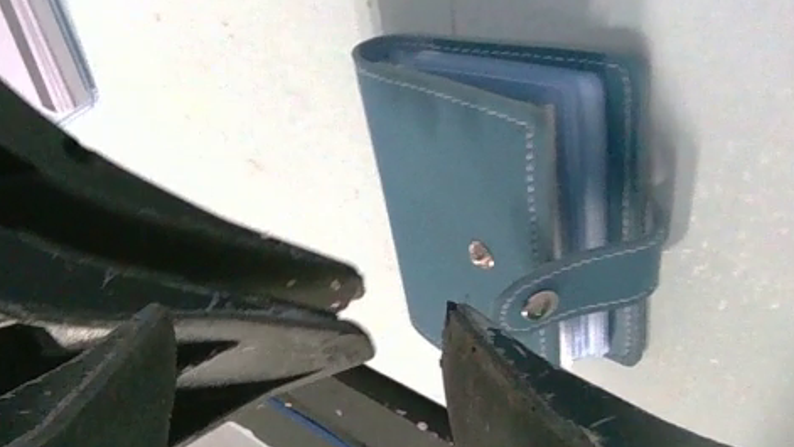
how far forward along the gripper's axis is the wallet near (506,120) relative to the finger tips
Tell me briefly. The wallet is 5.2 centimetres ahead.
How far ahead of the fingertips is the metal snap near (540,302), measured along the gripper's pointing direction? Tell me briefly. It's 2.0 centimetres.
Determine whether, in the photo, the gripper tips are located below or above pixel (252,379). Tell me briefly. In the photo, the gripper tips are above pixel (252,379).
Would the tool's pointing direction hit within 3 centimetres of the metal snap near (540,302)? no
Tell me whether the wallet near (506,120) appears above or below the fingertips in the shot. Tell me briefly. The wallet near (506,120) appears above the fingertips in the shot.
